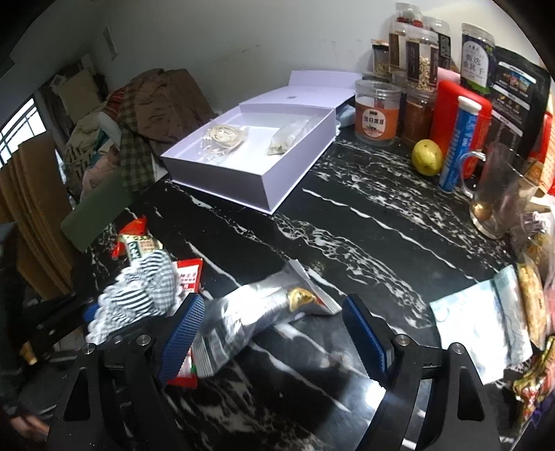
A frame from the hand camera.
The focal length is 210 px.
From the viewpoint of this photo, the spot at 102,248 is twenty-eight centimetres away.
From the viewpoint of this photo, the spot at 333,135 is thirty-five centimetres away.
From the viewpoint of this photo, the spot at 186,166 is twenty-nine centimetres away.
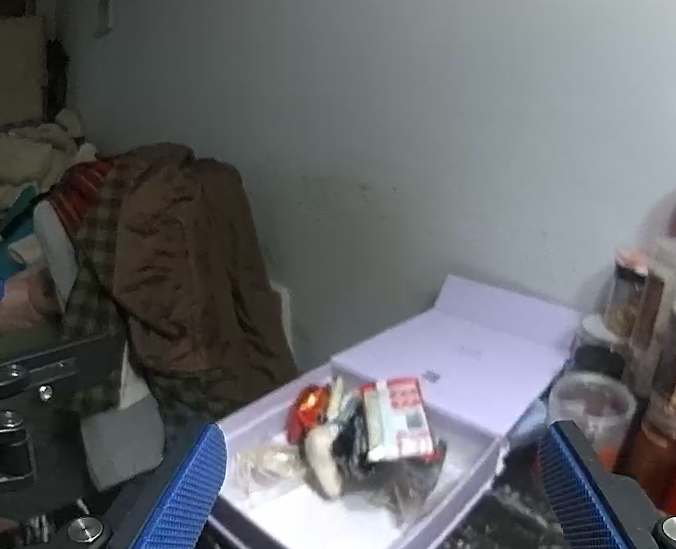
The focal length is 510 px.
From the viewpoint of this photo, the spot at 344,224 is ninety-four centimetres away.
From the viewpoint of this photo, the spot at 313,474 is forty-eight centimetres away.
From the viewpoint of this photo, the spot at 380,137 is eighty-two centimetres away.
